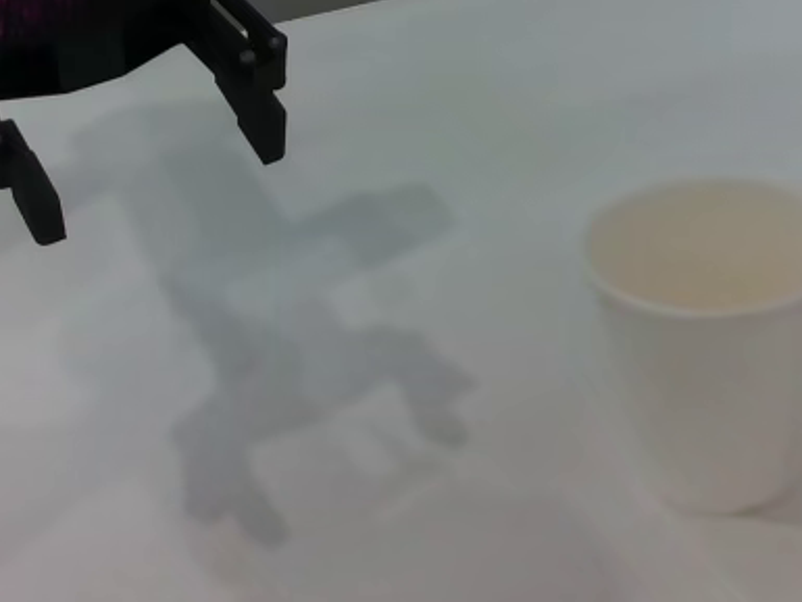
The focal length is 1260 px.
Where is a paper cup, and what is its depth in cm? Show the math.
Position in the image: (713, 271)
Opposite edges: (700, 181), (768, 501)
Size in pixels = √((768 − 700)² + (501 − 181)²) = 327 px
True size ≈ 10.1 cm
Depth = focal length × true size ÷ size in pixels = 1260 × 10.1 ÷ 327 = 38.9 cm
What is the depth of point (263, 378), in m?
0.475
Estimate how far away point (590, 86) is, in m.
0.646
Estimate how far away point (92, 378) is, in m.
0.490
